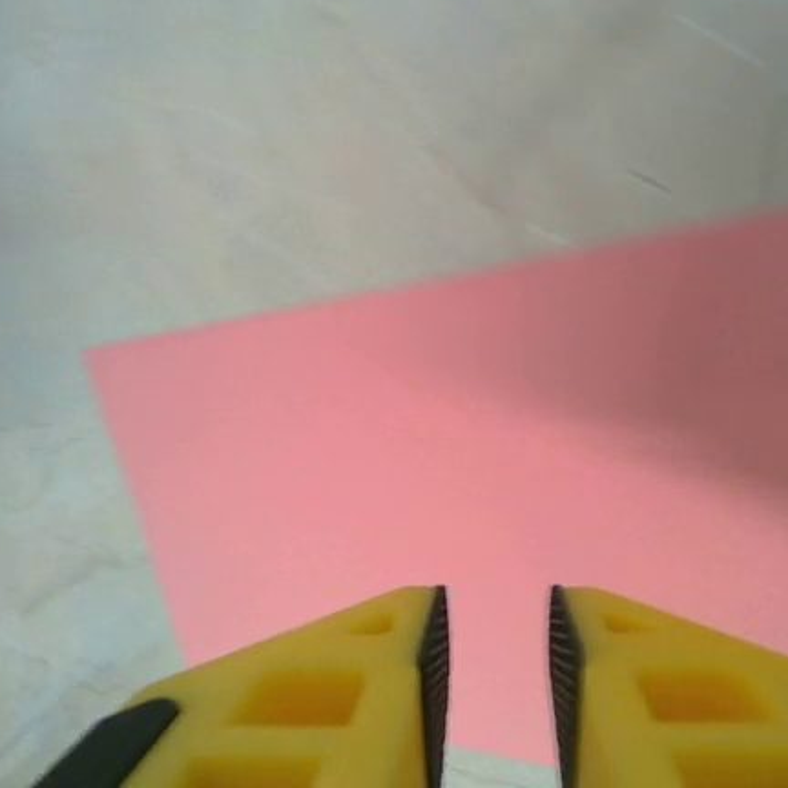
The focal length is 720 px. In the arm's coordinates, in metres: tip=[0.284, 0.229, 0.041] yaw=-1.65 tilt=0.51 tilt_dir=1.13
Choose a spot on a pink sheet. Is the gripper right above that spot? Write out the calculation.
Pink sheet: at (785, 431)
Where the gripper would land: (590, 509)
Offset right in the picture ≈ 0.030 m
Offset up in the picture ≈ 0.019 m
Picture right, in the arm's axes = (cos(yaw), sin(yaw)) = (cos(-1.65), sin(-1.65)) = (-0.079, -0.997)
Picture up, in the arm's axes = (-sin(yaw), cos(yaw)) = (0.997, -0.079)
Move = offset right × picture right + offset up × picture up = 0.030 × (-0.079, -0.997) + 0.019 × (0.997, -0.079) = (0.017, -0.031) m
Goal = tip + move = (0.284, 0.229) + (0.017, -0.031) = (0.301, 0.198) m
Distance to move = √(0.017² + (-0.031)²) = 0.035 m
Lined up (within 0.02 m)? 0.035 ≥ 0.02, so no
